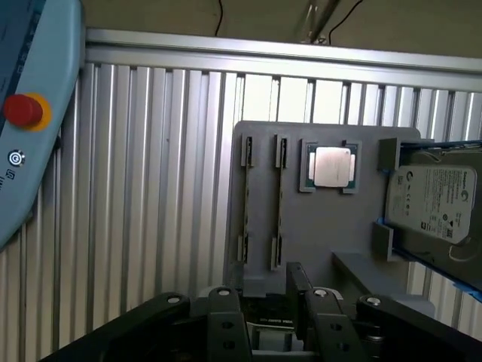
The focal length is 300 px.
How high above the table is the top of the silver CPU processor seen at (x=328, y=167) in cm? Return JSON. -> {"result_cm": 2.3}
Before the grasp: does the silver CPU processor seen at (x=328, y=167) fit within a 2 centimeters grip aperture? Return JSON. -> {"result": false}
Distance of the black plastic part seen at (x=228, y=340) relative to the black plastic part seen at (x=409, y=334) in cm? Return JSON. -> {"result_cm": 5.4}
